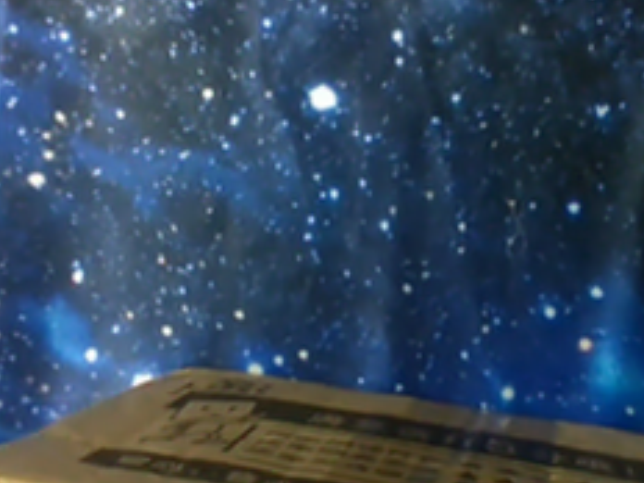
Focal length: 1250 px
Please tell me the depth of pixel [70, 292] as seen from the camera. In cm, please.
42.0 centimeters
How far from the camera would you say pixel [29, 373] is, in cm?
42.6 centimeters
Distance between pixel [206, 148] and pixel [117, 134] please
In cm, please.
3.0 centimeters
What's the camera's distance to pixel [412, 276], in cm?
39.3 centimeters
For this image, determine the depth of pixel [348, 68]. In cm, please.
39.2 centimeters
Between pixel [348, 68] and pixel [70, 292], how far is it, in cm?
11.8 centimeters
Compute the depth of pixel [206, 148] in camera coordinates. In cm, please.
40.6 centimeters
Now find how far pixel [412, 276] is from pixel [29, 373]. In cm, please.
13.4 centimeters
